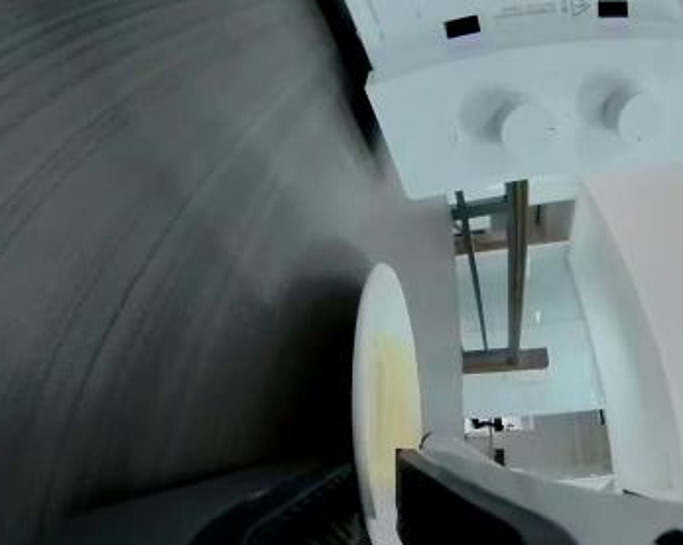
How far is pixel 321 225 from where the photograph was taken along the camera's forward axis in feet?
0.492

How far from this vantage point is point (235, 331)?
0.092 metres

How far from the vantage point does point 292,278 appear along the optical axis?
0.123 m

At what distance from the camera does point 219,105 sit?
0.098 meters

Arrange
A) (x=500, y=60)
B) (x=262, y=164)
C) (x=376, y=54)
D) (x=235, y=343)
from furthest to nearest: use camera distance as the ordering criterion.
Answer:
1. (x=376, y=54)
2. (x=500, y=60)
3. (x=262, y=164)
4. (x=235, y=343)

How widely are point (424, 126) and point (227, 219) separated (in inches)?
6.07

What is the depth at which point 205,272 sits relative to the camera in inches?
3.38

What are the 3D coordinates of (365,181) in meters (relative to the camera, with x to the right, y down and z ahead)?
(0.016, -0.065, 0.212)

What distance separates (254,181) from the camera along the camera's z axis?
0.110m

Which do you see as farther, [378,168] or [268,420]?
[378,168]

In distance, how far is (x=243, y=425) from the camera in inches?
3.39

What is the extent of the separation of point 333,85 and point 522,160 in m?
0.141

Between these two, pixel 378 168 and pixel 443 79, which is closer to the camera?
pixel 443 79

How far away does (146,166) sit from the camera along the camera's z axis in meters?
0.073

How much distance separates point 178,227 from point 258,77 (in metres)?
0.080

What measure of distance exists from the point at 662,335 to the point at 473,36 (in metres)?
2.944

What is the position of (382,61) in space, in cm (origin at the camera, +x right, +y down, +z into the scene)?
(2.5, -14.7, 18.6)

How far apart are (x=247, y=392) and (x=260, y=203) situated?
0.068 meters

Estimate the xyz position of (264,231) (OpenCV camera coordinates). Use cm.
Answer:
(-2.9, -1.6, 11.2)

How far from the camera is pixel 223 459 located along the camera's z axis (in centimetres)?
7.6

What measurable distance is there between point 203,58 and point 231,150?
35mm

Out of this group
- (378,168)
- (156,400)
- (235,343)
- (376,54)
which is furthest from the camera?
(378,168)

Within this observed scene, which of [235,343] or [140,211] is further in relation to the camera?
[235,343]
